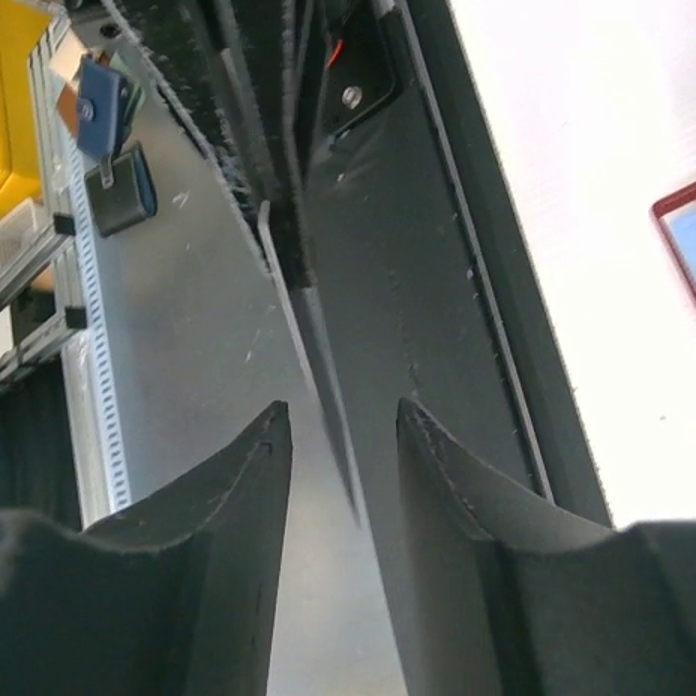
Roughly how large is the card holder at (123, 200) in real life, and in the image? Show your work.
Actual span: about 7.4 cm
Edges: (107, 162), (135, 223)
Span in the image = sqrt((135 - 107)^2 + (223 - 162)^2) = 67 px
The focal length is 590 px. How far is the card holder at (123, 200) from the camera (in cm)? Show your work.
Distance = focal length * actual span / span in the image = 590 * 7.4 / 67 = 65.2 cm
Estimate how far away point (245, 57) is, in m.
0.123
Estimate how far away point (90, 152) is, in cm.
65.3
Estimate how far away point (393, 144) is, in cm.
41.1
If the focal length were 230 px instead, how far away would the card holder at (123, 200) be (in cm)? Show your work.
Distance = focal length * actual span / span in the image = 230 * 7.4 / 67 = 25.4 cm
